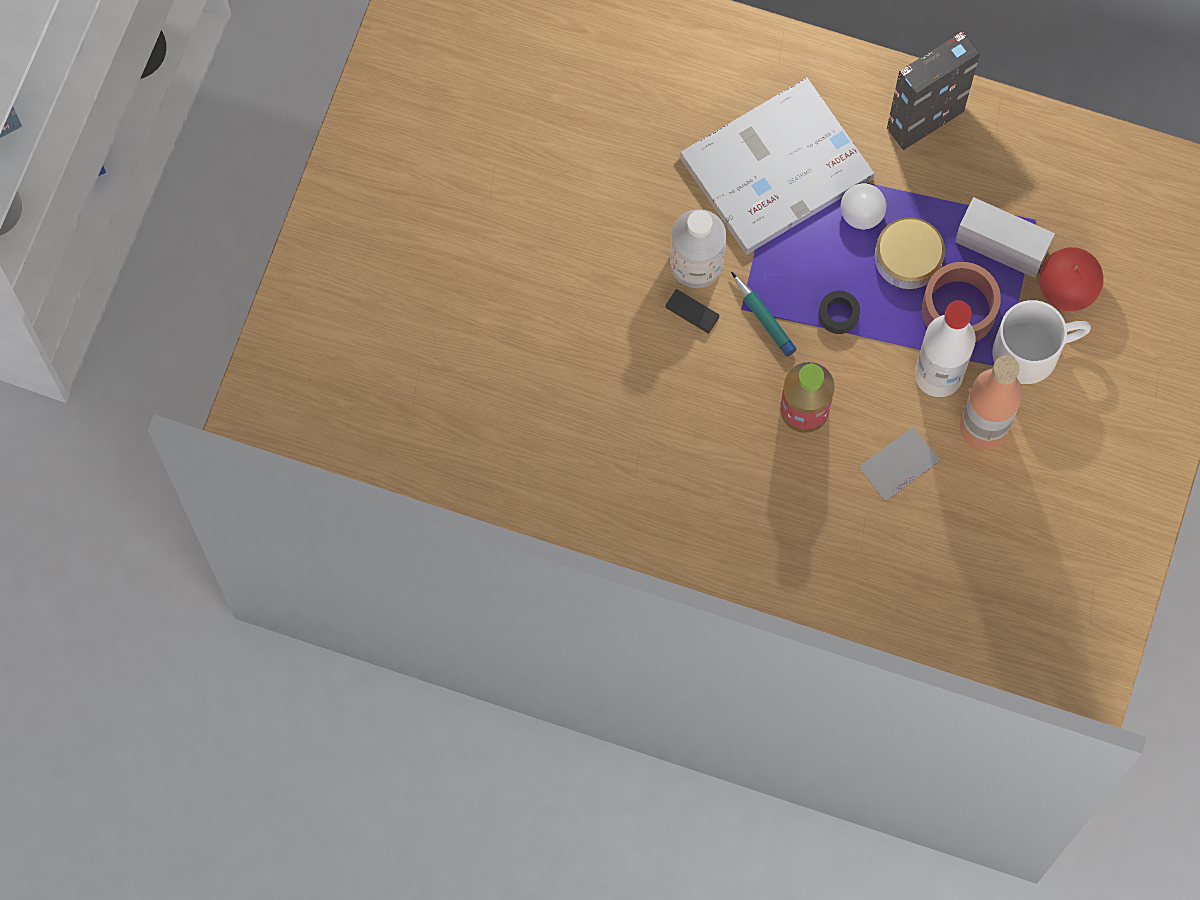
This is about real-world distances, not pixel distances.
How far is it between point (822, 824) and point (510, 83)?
3.799 ft

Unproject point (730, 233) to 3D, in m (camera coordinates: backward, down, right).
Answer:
(-4.035, -0.271, 0.163)

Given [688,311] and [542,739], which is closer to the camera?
[688,311]

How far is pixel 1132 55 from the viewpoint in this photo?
14.366ft

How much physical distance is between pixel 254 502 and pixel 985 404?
2.900ft

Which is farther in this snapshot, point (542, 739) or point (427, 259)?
point (542, 739)

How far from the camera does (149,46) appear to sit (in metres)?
4.51

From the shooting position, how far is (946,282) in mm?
4009

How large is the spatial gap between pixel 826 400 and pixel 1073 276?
35.0cm

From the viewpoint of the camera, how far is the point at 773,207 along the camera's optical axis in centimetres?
402.2

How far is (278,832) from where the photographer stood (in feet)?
14.81

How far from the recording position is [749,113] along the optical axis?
405.8 centimetres

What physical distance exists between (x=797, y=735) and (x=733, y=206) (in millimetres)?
679

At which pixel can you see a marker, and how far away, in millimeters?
[766, 318], 3981 millimeters

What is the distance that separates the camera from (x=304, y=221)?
13.254 feet

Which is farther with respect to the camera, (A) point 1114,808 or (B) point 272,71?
(B) point 272,71

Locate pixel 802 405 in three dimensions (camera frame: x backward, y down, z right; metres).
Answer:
(-3.868, -0.053, 0.243)

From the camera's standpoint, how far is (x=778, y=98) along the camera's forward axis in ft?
13.33
